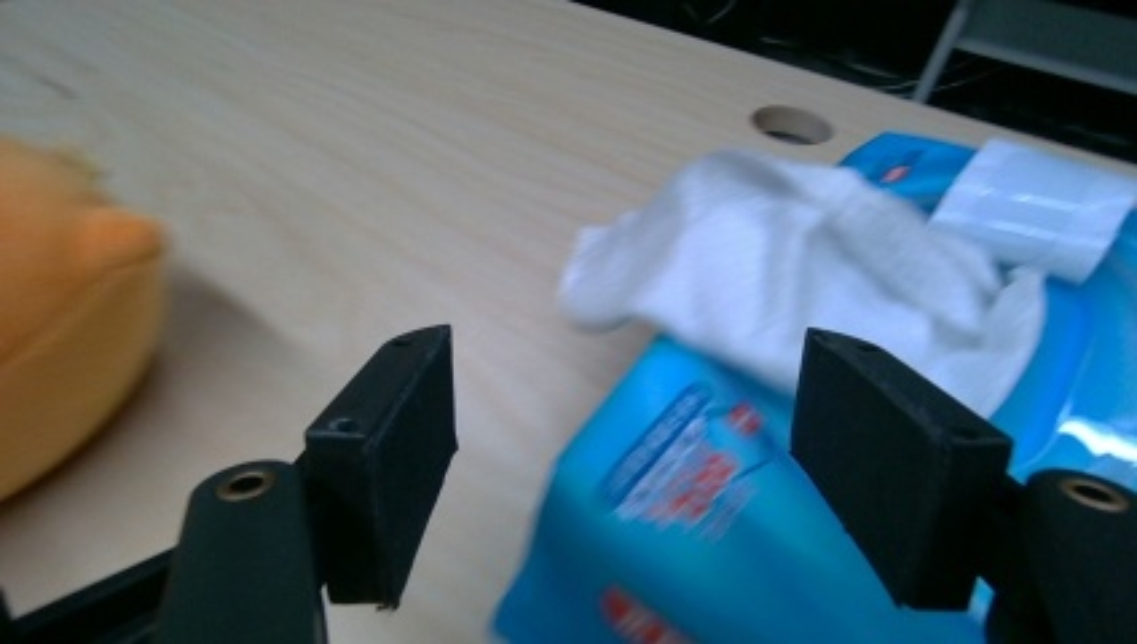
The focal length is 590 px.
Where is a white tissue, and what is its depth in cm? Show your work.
Position in the image: (770, 248)
Endpoints: (621, 217), (1032, 349)
Size in pixels = √((1032 − 621)² + (349 − 217)²) = 432 px
Real size ≈ 10.8 cm
Depth = focal length × real size ÷ size in pixels = 590 × 10.8 ÷ 432 = 14.8 cm
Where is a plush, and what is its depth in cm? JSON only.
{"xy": [81, 248], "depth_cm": 15.8}
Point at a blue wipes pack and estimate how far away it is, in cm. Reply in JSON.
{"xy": [693, 548], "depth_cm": 10.8}
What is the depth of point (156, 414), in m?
0.197
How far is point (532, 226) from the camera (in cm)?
27.6
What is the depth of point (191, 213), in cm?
27.4
